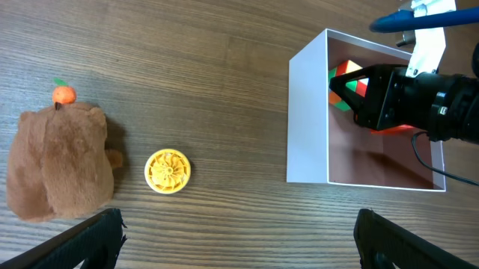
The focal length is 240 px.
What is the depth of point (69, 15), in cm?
29.4
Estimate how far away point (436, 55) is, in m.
0.247
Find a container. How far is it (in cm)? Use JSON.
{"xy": [307, 120], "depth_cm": 31.8}
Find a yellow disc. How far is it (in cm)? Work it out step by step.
Location: (168, 171)
Endpoints: (144, 171), (190, 171)
Apparent size = 190 - 144 = 46 px
Real size ≈ 5.0 cm
Depth = focal length × real size / apparent size = 240 × 5.0 / 46 = 26.1 cm
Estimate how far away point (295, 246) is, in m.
0.336
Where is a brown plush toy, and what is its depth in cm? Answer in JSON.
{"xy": [60, 164], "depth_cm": 19.7}
